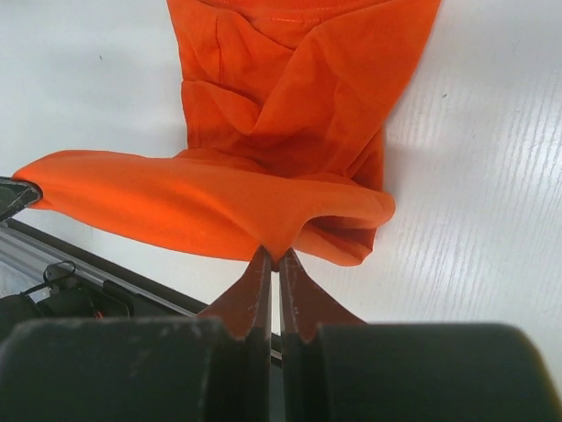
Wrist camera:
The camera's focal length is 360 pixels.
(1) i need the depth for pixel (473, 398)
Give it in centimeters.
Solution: About 2.9 centimeters.
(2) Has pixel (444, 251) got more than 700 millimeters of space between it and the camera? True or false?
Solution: False.
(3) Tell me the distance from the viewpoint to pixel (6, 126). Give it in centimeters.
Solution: About 54.3 centimeters.
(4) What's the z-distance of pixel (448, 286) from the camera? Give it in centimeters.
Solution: About 29.0 centimeters.
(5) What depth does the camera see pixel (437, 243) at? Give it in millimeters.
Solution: About 286 millimeters.
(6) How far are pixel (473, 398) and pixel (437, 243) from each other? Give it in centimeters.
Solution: About 27.9 centimeters.
